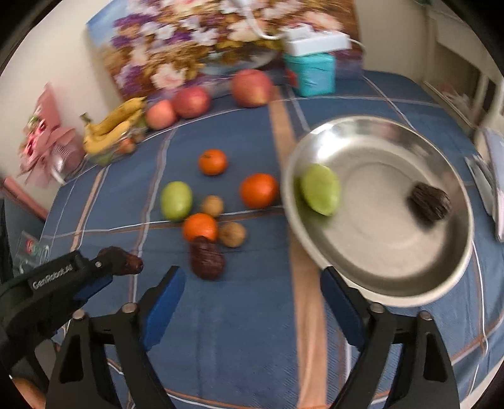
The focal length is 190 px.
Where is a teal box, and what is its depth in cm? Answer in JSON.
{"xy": [310, 74], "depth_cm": 26.0}
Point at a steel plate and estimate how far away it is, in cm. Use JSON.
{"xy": [378, 233], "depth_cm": 16.6}
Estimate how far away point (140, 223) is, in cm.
25.0
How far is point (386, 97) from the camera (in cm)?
26.4
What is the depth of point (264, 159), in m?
0.243
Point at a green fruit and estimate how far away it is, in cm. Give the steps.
Position in the image: (321, 189)
Opposite edges: (302, 174), (339, 203)
Apparent size = sqrt((339 - 302)**2 + (203 - 174)**2) = 47 px
Physical size ~ 4.6 cm
Depth = focal length * physical size / apparent size = 190 * 4.6 / 47 = 18.6 cm
